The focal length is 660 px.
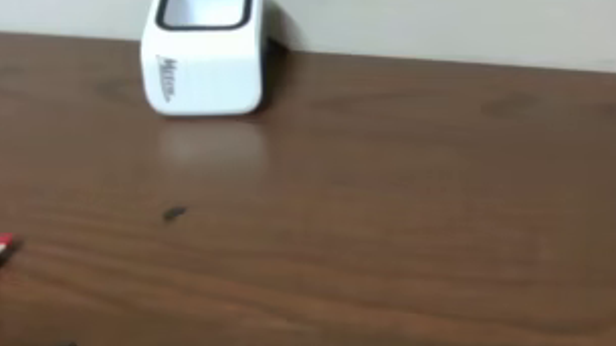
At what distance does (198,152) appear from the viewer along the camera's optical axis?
478 mm

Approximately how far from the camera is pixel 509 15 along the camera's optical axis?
556 mm

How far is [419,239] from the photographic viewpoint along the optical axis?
1.244 feet

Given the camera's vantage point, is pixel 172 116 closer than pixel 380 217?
No

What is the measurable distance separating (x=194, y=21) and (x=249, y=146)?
0.373 feet

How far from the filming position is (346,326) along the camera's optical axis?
32.7 centimetres

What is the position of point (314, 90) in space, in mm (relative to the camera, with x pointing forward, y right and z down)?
(555, 7, -70)

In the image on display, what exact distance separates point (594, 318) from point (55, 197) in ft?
1.089

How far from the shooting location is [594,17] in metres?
0.536

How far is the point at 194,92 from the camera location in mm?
509

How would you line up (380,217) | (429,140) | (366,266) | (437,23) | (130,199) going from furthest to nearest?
(437,23) > (429,140) > (130,199) > (380,217) > (366,266)

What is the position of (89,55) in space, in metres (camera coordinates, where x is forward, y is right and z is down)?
(0.639, -0.197, -0.109)

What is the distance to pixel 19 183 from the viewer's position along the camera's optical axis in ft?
1.504

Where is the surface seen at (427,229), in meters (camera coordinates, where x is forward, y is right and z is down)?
(0.388, 0.072, 0.034)

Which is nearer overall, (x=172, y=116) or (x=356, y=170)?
(x=356, y=170)

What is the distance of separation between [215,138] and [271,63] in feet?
0.451

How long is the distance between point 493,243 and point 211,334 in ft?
0.536

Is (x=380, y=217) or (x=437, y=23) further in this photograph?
(x=437, y=23)

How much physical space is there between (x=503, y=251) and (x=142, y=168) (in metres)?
0.247

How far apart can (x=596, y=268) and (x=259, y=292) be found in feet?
0.606

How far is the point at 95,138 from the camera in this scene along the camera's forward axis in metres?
0.503

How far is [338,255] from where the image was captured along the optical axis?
0.374 m

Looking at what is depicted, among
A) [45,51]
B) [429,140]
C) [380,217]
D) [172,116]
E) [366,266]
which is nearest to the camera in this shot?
[366,266]
